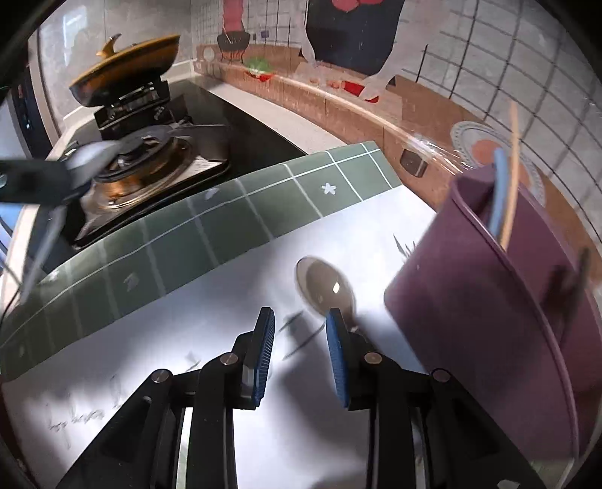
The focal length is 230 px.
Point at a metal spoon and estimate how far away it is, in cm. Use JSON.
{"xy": [324, 286], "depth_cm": 16.5}
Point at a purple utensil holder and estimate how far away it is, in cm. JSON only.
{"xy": [489, 320], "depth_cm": 7.6}
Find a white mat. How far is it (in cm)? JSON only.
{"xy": [226, 301], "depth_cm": 15.4}
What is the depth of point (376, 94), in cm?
21.7
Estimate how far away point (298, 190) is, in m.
0.205
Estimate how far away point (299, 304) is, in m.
0.157
